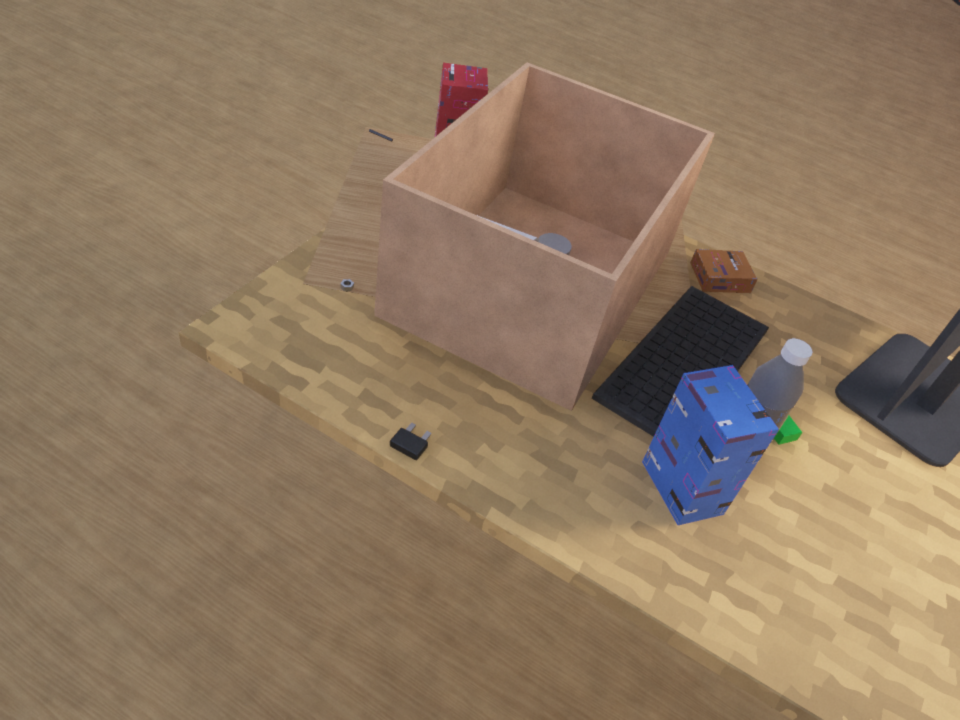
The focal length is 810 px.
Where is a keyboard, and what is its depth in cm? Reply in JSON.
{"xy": [676, 352], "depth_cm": 111.9}
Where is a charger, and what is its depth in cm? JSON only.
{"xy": [410, 442], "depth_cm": 95.0}
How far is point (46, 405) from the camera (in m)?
1.745
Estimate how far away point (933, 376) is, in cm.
117.2
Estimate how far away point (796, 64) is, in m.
3.561
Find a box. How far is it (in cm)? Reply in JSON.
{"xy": [723, 271], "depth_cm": 124.4}
